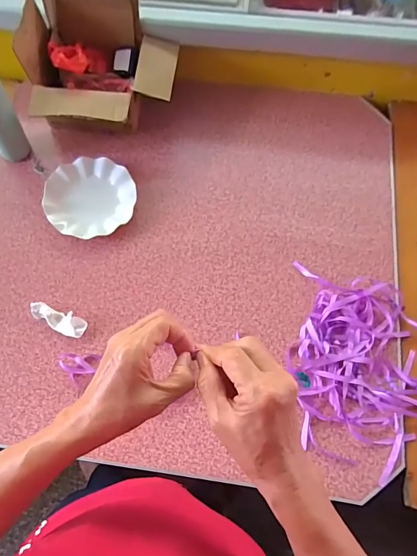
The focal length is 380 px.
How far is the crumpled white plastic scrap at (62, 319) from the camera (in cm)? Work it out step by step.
Edges: (29, 304), (85, 332)
Real size ≈ 11.5 cm
Size in pixels = sqrt((85 - 29)^2 + (332 - 304)^2) = 63 px
Distance = focal length * real size / size in pixels = 380 * 11.5 / 63 = 69.4 cm
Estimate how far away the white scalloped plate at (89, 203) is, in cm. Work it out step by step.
Edges: (41, 198), (137, 198)
Real size ≈ 19.4 cm
Size in pixels = 137 - 41 = 96 px
Distance = focal length * real size / size in pixels = 380 * 19.4 / 96 = 76.8 cm
